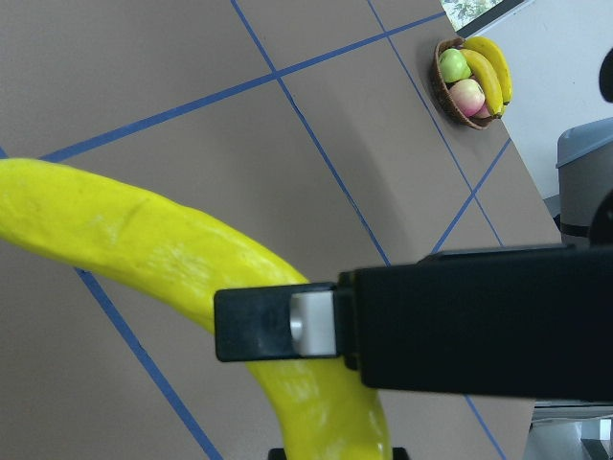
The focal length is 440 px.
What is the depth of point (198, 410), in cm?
43.8
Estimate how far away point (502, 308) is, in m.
0.09
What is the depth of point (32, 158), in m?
0.40
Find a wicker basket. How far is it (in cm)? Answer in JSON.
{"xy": [477, 124], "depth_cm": 104.1}
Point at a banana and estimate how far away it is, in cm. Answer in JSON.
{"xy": [482, 45], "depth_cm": 106.5}
